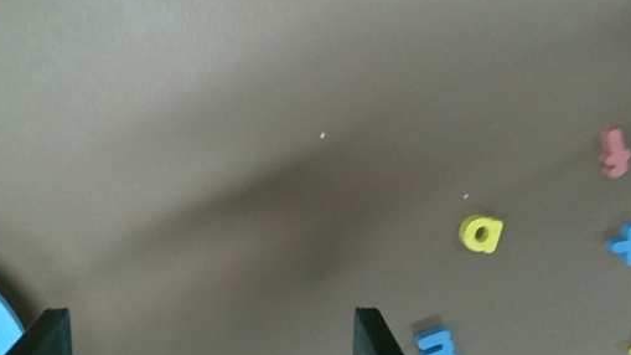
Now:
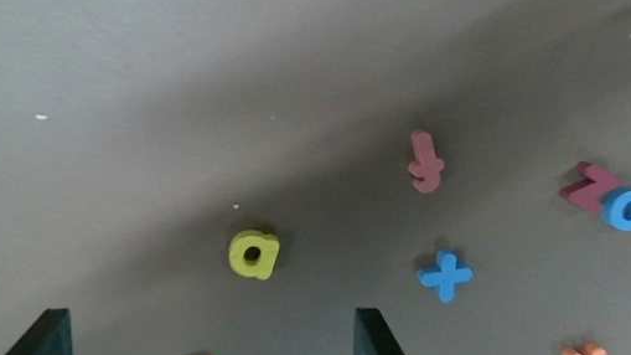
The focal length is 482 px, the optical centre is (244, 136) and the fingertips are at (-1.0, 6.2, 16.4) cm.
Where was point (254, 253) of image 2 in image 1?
[481, 232]
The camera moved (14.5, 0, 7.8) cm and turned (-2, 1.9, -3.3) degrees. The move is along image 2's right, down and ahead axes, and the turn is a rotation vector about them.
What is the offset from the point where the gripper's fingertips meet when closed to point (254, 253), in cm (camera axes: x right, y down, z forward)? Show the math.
Match in image 1: (481, 232)
Lens distortion: small
Without the rotation = (481, 232) rotated by (2, -1.9, 3.3) degrees = (455, 226)
Parallax in x = 455 - 254 = 201 px
Pixels from centre = 455 - 244 = 211 px
Depth = (focal length × move right - pixels from centre × move ahead) / parallax = (482 × 14.5 - 211 × 7.8) / 201 = (6989 - 1645.8) / 201 = 5343.2 / 201 = 26.6 cm
Right of the camera = (x - centre x) × depth / focal length = (254 - 244) × 26.6 / 482 = 0.6 cm
Down from the camera = (y - centre y) × depth / focal length = (253 - 136) × 26.6 / 482 = 6.5 cm
From the fingertips = (right, down, depth) - fingertips = (0.6, 6.5, 26.6) - (-1.0, 6.2, 16.4) = (1.6, 0.3, 10.2) cm
Between the fingers? no
